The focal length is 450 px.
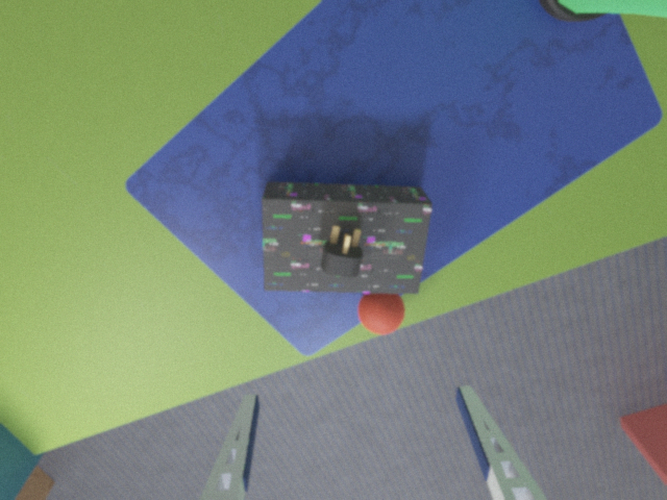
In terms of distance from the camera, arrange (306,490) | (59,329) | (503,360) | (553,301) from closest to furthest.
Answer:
(59,329)
(553,301)
(503,360)
(306,490)

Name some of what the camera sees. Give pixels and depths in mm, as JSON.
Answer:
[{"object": "ball", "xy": [381, 311], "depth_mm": 508}, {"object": "box", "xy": [349, 208], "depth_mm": 449}, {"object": "plug", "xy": [342, 254], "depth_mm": 435}]

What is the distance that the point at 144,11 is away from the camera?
413 millimetres

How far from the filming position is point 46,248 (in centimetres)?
51.4

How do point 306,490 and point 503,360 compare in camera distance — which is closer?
point 503,360

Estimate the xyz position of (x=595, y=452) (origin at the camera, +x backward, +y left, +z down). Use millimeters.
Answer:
(-1814, -1067, 825)

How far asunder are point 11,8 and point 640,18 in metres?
0.591

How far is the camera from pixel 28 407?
0.621 metres

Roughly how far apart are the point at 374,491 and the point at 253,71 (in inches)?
73.80

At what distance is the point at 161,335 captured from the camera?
1.887 feet

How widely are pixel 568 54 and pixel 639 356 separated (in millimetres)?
1550

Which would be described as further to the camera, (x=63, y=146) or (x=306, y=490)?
(x=306, y=490)

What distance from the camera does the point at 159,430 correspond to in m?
1.665

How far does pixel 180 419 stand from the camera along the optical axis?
1643mm

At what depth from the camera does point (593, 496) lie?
1.941 metres

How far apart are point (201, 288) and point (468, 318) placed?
114.1cm

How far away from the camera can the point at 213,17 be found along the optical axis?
1.367 ft

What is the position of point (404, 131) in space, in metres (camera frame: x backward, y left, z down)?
(-0.471, -0.075, -0.125)
